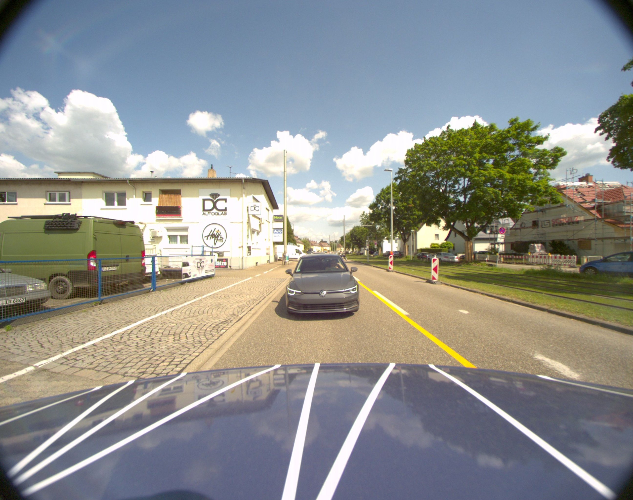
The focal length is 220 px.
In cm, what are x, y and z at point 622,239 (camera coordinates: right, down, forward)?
(2891, -120, 2108)

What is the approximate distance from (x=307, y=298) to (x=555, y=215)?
37577 mm

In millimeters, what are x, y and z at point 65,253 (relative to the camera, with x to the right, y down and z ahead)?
(-7490, 21, 6592)

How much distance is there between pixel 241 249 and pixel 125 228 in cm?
1007

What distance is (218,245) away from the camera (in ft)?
58.6

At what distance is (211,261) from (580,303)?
15.0m

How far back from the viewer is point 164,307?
645 cm

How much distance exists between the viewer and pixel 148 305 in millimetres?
6617

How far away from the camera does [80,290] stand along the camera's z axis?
6.62 metres

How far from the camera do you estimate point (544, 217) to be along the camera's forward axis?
2869cm

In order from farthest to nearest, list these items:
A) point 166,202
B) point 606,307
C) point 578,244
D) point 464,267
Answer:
point 578,244, point 464,267, point 166,202, point 606,307

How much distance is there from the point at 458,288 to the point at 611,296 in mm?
4735

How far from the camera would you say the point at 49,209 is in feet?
58.8

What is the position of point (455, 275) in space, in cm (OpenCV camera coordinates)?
(920, 152, 1489)

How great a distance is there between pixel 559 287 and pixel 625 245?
2321cm

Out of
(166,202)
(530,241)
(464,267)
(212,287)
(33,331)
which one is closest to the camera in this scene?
(33,331)

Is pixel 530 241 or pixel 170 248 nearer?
pixel 170 248

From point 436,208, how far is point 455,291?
1750cm

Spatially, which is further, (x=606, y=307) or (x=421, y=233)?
(x=421, y=233)

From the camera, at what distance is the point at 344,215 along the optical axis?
2072 inches

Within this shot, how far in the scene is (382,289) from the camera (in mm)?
9085

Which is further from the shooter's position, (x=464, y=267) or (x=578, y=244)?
(x=578, y=244)

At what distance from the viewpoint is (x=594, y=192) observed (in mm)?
26609
